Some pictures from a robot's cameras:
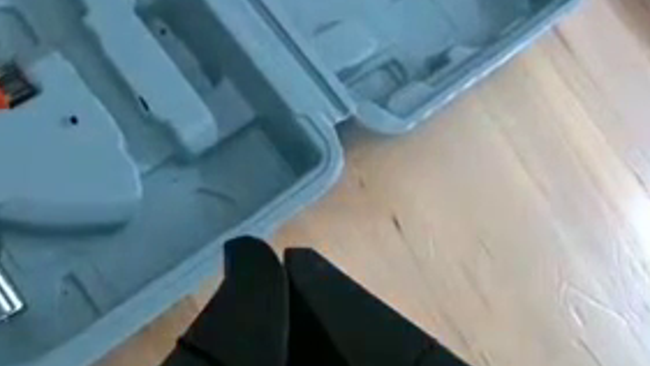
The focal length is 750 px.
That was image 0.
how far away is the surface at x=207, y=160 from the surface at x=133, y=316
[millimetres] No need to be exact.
56 millimetres
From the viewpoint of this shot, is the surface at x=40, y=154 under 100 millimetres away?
no
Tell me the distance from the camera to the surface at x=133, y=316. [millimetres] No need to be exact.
185 millimetres
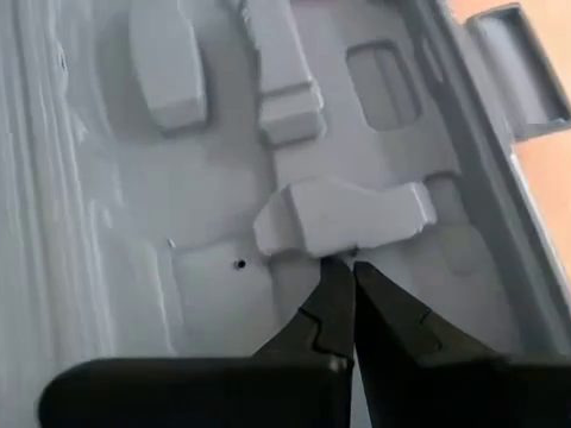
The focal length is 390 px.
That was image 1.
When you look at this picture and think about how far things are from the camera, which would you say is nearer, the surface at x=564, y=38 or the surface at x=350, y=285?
the surface at x=350, y=285
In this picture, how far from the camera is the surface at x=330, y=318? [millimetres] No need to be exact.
70 millimetres
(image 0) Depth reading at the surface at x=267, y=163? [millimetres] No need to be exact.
228 millimetres
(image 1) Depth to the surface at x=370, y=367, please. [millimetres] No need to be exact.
80 millimetres
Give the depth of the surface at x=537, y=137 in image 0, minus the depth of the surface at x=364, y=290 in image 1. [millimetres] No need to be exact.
204 millimetres
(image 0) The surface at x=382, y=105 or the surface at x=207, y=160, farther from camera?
the surface at x=382, y=105
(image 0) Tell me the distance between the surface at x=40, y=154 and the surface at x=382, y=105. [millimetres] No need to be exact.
115 millimetres
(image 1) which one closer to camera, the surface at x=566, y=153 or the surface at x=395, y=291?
the surface at x=395, y=291
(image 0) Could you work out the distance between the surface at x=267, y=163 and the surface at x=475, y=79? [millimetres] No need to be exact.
87 millimetres
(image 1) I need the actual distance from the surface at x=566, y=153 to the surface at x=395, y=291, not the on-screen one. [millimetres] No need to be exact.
97 millimetres
